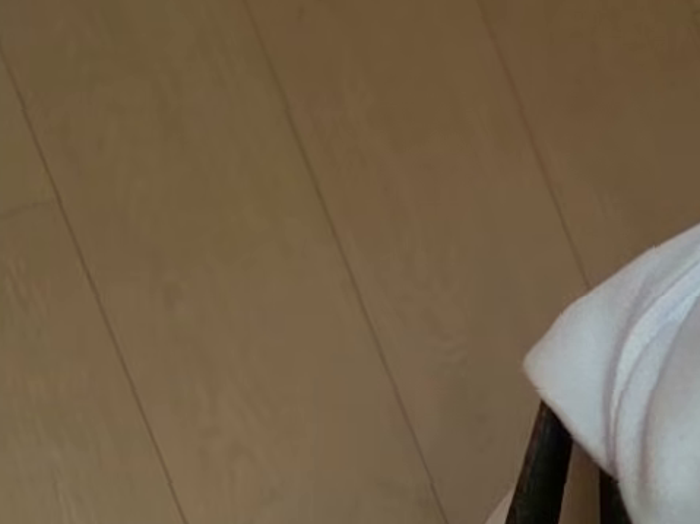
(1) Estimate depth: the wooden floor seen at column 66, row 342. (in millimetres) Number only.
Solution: 847
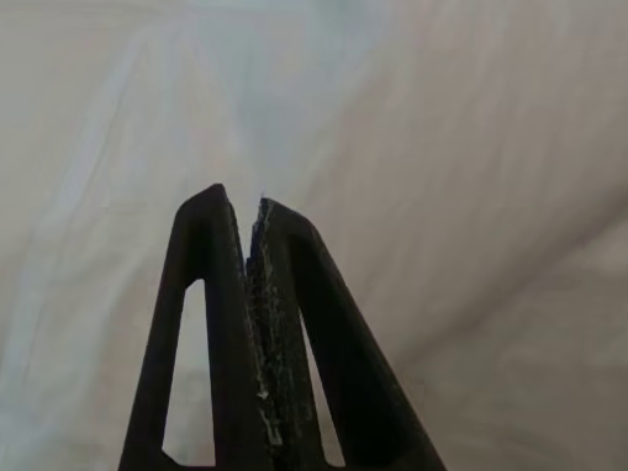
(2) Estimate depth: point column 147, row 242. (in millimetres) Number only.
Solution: 298
